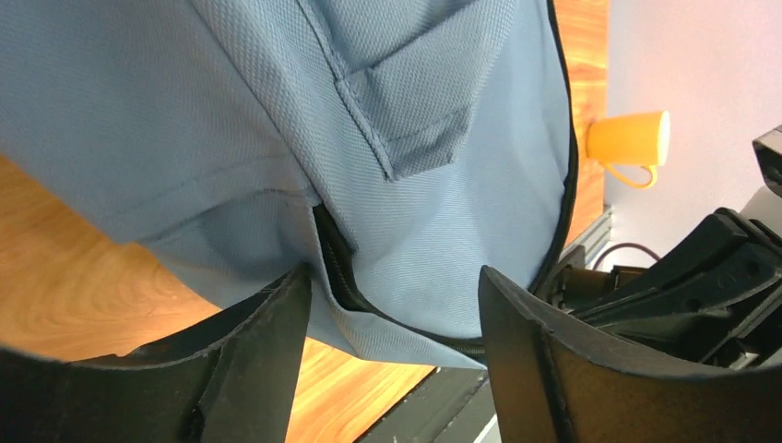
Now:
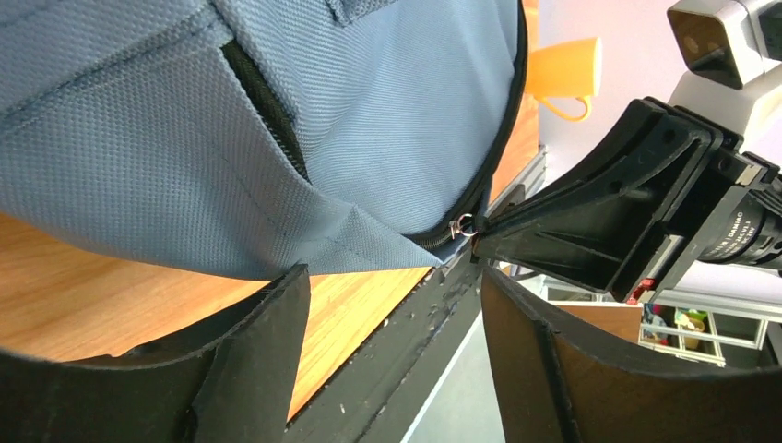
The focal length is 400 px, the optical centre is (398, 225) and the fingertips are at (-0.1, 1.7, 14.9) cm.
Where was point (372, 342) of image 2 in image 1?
[425, 385]
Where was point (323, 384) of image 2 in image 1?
[381, 416]
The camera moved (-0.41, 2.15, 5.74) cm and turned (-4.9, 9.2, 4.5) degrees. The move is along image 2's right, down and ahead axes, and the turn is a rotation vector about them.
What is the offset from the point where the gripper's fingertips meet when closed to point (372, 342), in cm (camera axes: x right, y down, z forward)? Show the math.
Match in image 1: (425, 385)
Lens distortion: small
Without the rotation = (425, 385) rotated by (4.9, -9.2, -4.5) degrees = (372, 346)
Parallax in y = 346 - 342 = 4 px, too small to triangulate
Depth ≈ 30.5 cm
Right of the camera = (x - centre x) × depth / focal length = (372 - 398) × 30.5 / 400 = -2.0 cm
Down from the camera = (y - centre y) × depth / focal length = (342 - 225) × 30.5 / 400 = 8.9 cm
From the fingertips = (right, down, depth) - fingertips = (-2.0, 8.9, 30.5) - (-0.1, 1.7, 14.9) = (-1.9, 7.2, 15.6) cm
Between the fingers? no
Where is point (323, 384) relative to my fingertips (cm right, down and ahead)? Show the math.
Match in image 1: (381, 416)
Lens distortion: small
Without the rotation = (381, 416) rotated by (4.9, -9.2, -4.5) degrees = (331, 381)
Parallax in x = 331 - 323 = 8 px, too small to triangulate
Depth ≈ 26.2 cm
Right of the camera = (x - centre x) × depth / focal length = (323 - 398) × 26.2 / 400 = -4.9 cm
Down from the camera = (y - centre y) × depth / focal length = (384 - 225) × 26.2 / 400 = 10.4 cm
From the fingertips = (right, down, depth) - fingertips = (-4.9, 10.4, 26.2) - (-0.1, 1.7, 14.9) = (-4.8, 8.7, 11.3) cm
Between the fingers? no
